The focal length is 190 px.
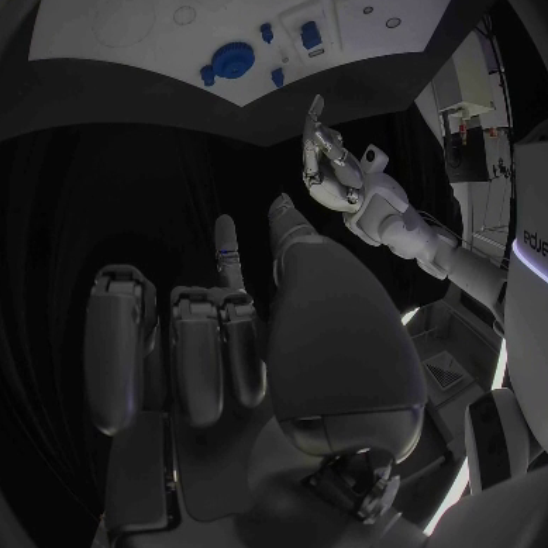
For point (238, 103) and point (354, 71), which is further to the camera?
point (238, 103)

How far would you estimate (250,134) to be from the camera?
0.587 metres

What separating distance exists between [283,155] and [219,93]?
70.0cm

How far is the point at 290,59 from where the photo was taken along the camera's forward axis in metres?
0.230

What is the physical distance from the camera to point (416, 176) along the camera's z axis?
1.036m

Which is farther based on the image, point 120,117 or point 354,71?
point 354,71

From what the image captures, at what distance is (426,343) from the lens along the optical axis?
233.3cm

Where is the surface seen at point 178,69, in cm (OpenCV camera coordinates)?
(-13.2, -22.9, 18.1)

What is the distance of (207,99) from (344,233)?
91.3cm

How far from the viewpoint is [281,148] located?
0.921 meters

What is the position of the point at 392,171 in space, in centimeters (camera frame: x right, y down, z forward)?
(77.7, -53.1, 102.5)

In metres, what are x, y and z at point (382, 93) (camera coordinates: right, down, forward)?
(0.300, -0.390, 0.374)

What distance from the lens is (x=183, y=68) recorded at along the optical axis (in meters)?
0.183

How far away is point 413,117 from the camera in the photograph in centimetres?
91.1

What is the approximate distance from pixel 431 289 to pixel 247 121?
1.612 meters

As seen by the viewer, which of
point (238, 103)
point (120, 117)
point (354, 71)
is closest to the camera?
point (120, 117)

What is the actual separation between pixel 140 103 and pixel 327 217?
954mm

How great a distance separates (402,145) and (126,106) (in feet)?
4.664

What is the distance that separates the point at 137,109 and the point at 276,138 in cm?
60.2

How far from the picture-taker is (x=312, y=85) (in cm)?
33.0

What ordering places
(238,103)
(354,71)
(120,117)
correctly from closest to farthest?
(120,117) → (354,71) → (238,103)

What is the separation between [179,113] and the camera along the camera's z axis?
0.301m
